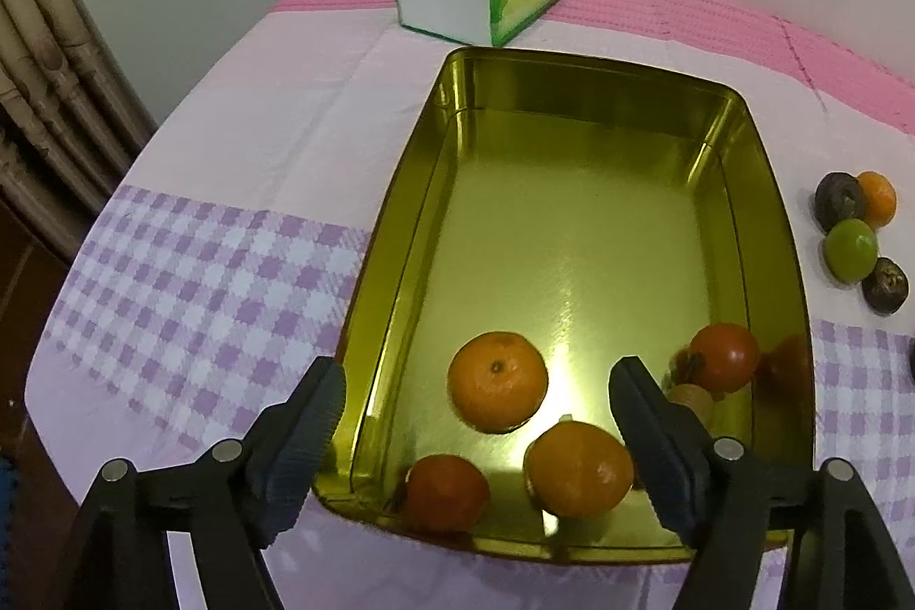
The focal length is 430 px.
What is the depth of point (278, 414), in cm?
8.1
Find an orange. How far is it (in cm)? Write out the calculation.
Location: (498, 380)
Opposite edges: (457, 414), (536, 349)
Size in the image = sqrt((536 - 457)**2 + (414 - 349)**2) = 102 px
Physical size ~ 3.9 cm
Distance from the camera = focal length * physical size / size in the image = 430 * 3.9 / 102 = 16.4 cm
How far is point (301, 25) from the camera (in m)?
0.356
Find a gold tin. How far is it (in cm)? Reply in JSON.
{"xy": [784, 222], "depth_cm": 15.8}
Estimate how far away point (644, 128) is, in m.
0.251
